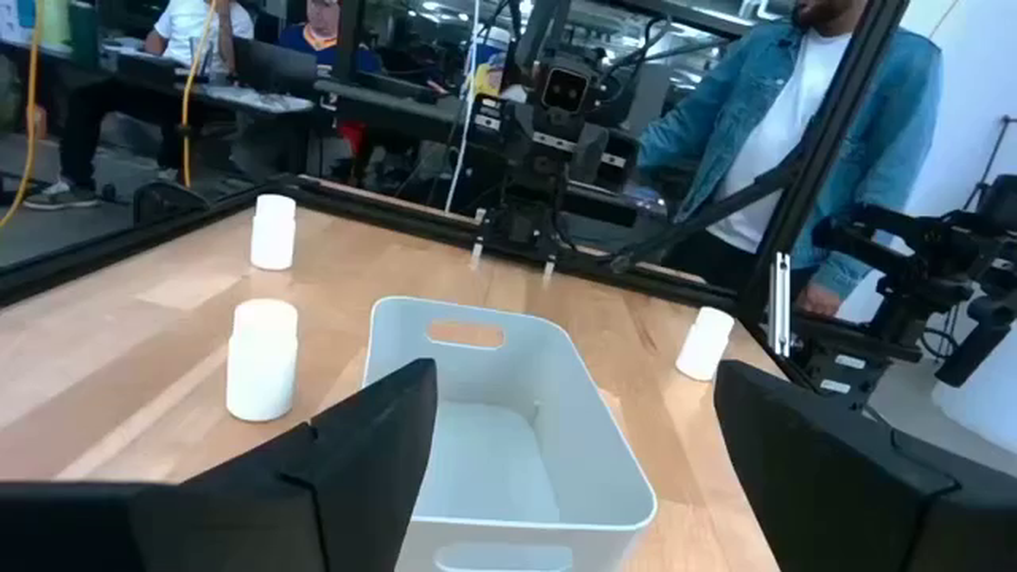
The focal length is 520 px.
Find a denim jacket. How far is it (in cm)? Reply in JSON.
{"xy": [877, 159], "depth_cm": 82.2}
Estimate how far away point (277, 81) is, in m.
2.167
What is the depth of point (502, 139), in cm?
56.5
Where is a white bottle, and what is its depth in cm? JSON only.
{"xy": [274, 235], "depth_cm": 53.0}
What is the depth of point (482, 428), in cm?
37.9
